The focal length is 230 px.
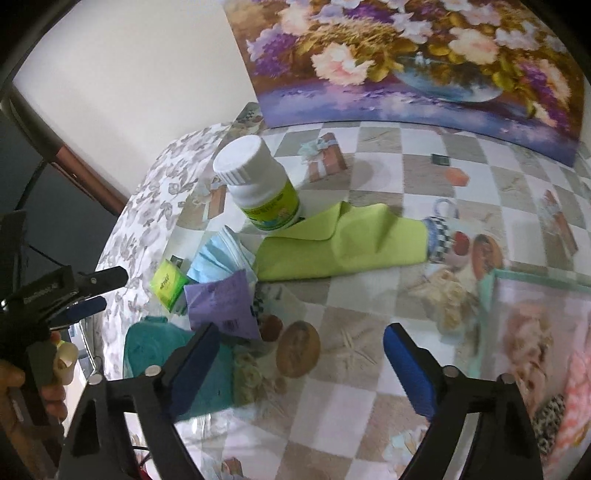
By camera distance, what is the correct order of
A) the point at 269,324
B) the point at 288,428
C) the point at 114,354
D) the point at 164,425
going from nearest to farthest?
1. the point at 164,425
2. the point at 288,428
3. the point at 269,324
4. the point at 114,354

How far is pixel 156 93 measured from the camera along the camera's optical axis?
1.293 ft

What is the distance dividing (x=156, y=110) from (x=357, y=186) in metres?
0.62

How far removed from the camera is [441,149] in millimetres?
229

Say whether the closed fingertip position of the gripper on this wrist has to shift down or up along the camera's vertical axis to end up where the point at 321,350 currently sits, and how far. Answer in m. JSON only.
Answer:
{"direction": "down", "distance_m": 0.042}

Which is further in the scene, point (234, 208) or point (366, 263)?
point (234, 208)

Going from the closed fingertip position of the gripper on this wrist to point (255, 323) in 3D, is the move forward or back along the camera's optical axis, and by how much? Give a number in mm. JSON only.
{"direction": "forward", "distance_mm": 56}

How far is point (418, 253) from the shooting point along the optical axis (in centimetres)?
19.1

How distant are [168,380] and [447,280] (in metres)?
0.21

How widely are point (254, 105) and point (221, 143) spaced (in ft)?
0.42

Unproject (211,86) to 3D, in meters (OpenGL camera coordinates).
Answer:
(-0.201, 0.395, -0.376)

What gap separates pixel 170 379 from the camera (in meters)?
0.07

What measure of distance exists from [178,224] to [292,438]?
0.31m

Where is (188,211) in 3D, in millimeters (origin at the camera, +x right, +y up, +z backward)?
(-169, 75, -313)

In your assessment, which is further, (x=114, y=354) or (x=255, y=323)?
(x=114, y=354)

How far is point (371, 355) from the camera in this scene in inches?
6.74

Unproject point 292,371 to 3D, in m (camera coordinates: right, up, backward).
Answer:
(-0.006, -0.099, -0.185)

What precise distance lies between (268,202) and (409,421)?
230 mm

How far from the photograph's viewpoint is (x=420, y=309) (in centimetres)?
17.3

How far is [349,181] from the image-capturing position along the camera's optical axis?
25.2cm

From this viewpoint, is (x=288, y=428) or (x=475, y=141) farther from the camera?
(x=475, y=141)

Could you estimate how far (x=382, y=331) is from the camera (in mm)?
177

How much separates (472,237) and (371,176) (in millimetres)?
134

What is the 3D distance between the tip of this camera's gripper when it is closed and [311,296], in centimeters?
8.2

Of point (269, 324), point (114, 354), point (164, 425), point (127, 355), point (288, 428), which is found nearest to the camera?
point (164, 425)

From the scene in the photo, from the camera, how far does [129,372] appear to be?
0.13m

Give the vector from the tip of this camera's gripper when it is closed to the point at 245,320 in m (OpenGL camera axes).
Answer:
(-0.047, -0.015, -0.057)
